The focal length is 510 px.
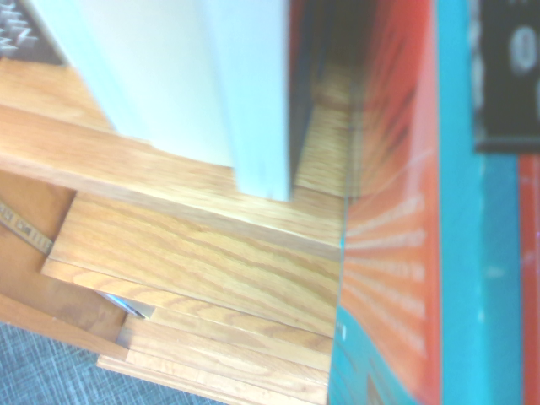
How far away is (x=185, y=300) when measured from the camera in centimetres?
42.9

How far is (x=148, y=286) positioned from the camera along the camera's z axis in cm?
43.1

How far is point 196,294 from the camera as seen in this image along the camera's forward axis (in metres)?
0.430
